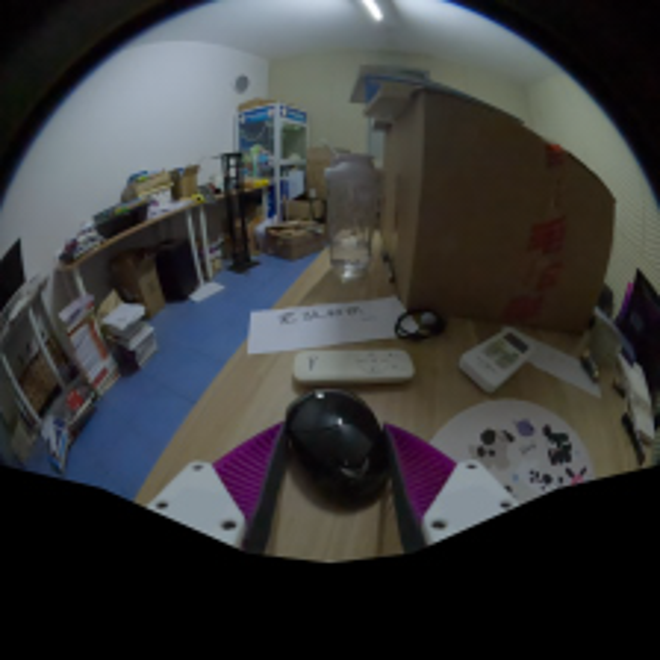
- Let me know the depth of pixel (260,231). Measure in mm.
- Approximately 2611mm
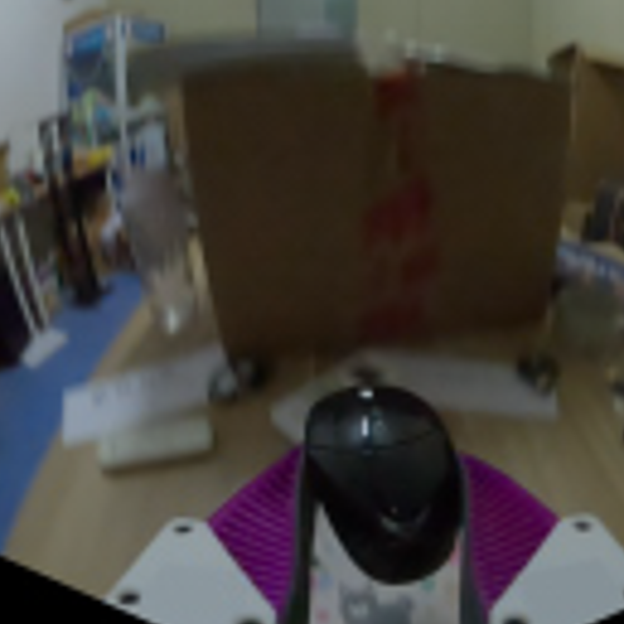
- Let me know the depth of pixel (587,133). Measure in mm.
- Approximately 1640mm
